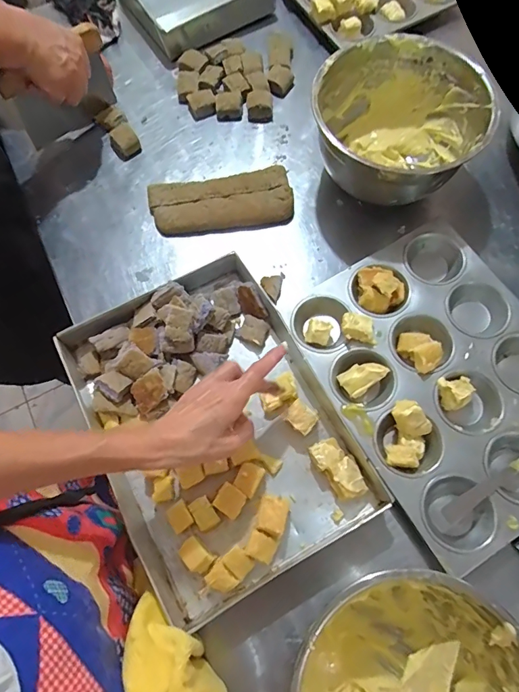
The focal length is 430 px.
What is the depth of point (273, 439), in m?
0.44
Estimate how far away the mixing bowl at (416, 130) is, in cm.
54.4
